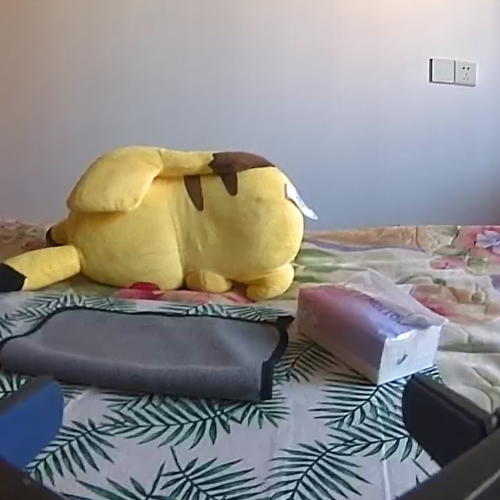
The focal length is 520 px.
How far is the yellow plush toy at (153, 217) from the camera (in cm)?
84.0
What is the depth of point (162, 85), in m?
1.771
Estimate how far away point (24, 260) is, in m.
0.751
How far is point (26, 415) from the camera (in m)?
0.106
